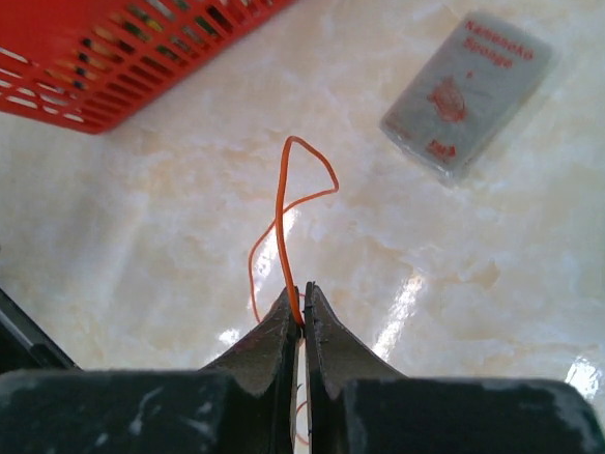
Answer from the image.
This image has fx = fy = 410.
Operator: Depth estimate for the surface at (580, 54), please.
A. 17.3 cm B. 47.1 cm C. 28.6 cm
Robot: C.
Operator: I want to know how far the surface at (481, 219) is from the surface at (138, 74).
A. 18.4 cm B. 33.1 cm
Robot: B.
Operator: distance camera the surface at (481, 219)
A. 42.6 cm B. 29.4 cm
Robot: B.
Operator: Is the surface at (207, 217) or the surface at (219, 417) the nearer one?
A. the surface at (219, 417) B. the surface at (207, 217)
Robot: A.
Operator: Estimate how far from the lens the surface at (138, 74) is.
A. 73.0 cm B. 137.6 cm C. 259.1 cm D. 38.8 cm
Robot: D.
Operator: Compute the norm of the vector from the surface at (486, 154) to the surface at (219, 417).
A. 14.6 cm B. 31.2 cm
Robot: B.
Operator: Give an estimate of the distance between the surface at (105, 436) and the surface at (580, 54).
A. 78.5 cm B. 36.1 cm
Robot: B.
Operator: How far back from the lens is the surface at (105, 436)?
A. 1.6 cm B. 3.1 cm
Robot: B.
